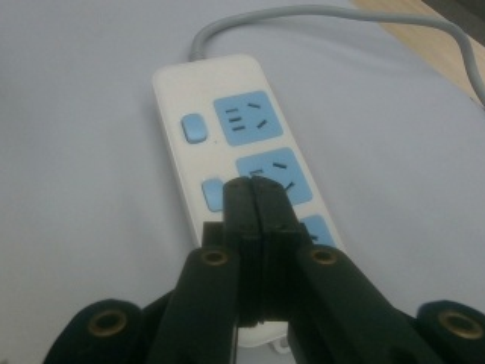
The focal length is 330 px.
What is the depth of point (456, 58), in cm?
27.7
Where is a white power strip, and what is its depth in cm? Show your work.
Pixel: (229, 137)
Edge pixels: (179, 179), (295, 145)
Span in the image = sqrt((295 - 179)^2 + (179 - 145)^2) = 121 px
Physical span ≈ 7.0 cm
Distance = focal length * physical span / span in the image = 330 * 7.0 / 121 = 19.1 cm
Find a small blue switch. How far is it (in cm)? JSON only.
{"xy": [193, 125], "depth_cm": 18.8}
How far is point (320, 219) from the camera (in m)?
0.172
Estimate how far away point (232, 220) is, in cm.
8.9
